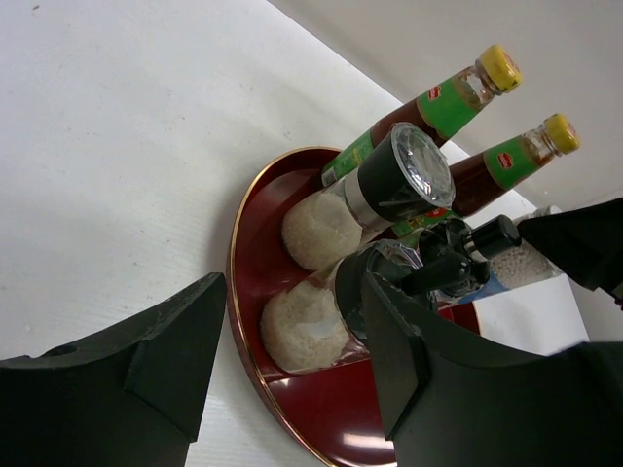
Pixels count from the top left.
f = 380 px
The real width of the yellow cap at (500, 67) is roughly 19 millimeters.
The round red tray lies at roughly 283 millimeters from the camera.
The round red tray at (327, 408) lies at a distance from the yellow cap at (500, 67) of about 268 millimeters.
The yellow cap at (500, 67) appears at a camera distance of 249 millimeters.
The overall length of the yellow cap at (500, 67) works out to 32 millimeters.
